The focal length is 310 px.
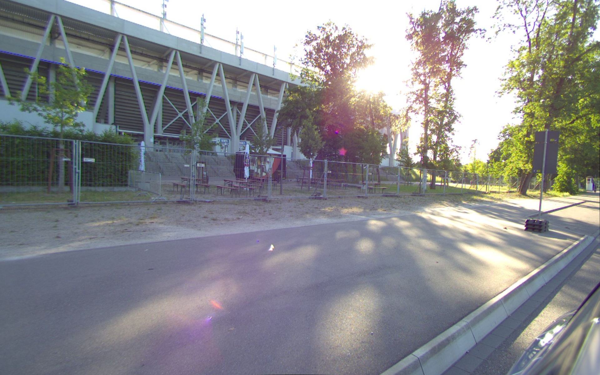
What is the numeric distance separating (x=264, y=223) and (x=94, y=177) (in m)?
10.8

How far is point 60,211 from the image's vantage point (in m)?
8.38

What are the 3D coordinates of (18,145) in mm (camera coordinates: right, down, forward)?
(-11503, -1548, 12879)

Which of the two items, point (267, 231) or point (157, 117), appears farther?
point (157, 117)

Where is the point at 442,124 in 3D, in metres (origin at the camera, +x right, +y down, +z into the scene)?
(16.16, -6.29, 34.20)

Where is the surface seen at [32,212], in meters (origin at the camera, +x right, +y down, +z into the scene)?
(-6.79, 0.71, 7.98)

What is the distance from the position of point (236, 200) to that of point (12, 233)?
8327mm

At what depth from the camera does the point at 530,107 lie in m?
29.3

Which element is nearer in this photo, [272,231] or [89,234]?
[89,234]

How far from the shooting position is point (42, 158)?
43.7 feet

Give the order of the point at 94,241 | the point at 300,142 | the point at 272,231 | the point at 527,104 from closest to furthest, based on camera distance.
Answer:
the point at 94,241
the point at 272,231
the point at 300,142
the point at 527,104

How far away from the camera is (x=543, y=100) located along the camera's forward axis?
32.6 metres

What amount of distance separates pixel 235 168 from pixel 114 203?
69.5 feet

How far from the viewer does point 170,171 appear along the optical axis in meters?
41.8

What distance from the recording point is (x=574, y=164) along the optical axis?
4421 centimetres

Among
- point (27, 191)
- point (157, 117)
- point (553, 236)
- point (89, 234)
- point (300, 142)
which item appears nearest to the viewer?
point (89, 234)

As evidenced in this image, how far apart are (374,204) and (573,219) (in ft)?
28.1

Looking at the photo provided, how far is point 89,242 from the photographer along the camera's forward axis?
5.42m

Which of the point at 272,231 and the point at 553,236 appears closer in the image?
the point at 272,231

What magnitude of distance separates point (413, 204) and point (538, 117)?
2235 cm

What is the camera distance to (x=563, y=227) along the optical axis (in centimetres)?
1075

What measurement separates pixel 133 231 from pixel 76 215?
254 cm

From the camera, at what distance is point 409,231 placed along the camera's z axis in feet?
26.1
